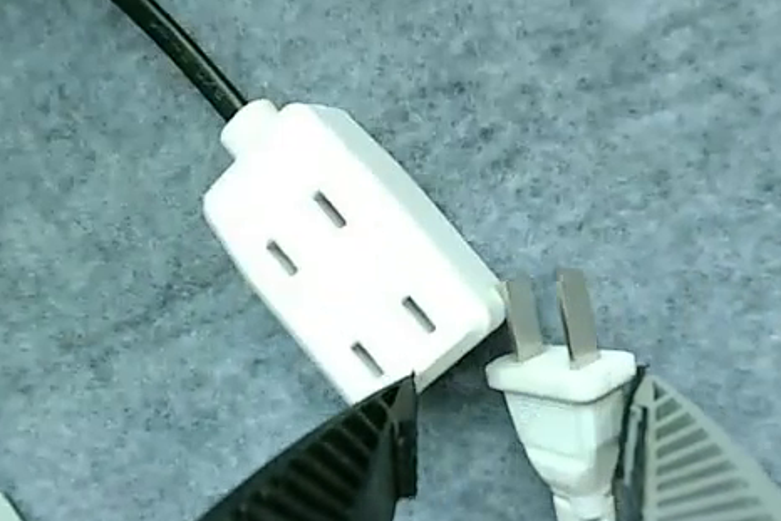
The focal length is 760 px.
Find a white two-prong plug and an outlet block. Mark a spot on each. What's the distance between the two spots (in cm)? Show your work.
White two-prong plug: pixel (563, 399), depth ≈ 11.7 cm
Outlet block: pixel (352, 257), depth ≈ 12.5 cm
Difference in the image plane ≈ 4.0 cm
Depth difference = 12.5 − 11.7 = 0.8 cm
Straight-line distance = √(difference in the image plane² + depth difference²) = √(4.0² + 0.8²) = 4.1 cm
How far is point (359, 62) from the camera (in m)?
0.136
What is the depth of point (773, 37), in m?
0.117
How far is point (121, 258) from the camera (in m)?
0.160
